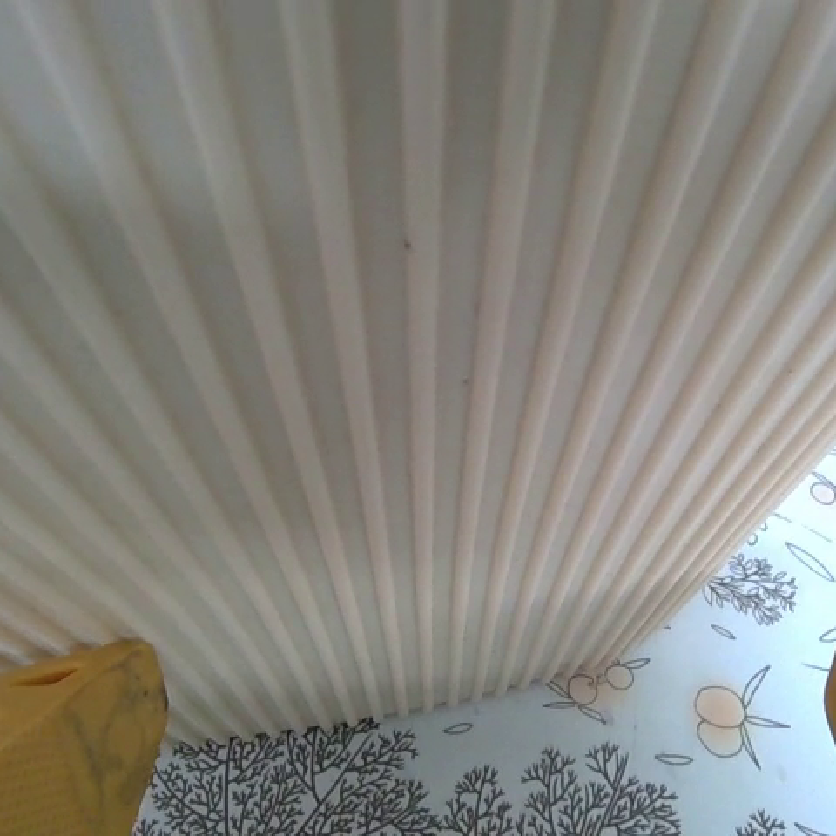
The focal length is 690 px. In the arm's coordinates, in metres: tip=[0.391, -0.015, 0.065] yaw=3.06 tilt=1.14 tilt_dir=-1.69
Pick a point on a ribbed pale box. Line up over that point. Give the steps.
Ribbed pale box: at (455, 349)
Going straight down, the gripper lands at: (474, 776)
Gap right in the image ≈ -0.006 m
Gap up in the image ≈ 0.013 m
Image right, in the arm's axes = (cos(yaw), sin(yaw)) = (cos(3.06), sin(3.06)) = (-0.997, 0.082)
Image up, in the arm's axes = (-sin(yaw), cos(yaw)) = (-0.082, -0.997)
Move = gap right × image right + gap up × image up = -0.006 × (-0.997, 0.082) + 0.013 × (-0.082, -0.997) = (0.005, -0.013) m
New position = tip + move = (0.391, -0.015) + (0.005, -0.013) = (0.396, -0.028) m
Distance to move = √(0.005² + (-0.013)²) = 0.014 m
Lined up before the move (within 0.02 m)? 0.014 < 0.02, so yes
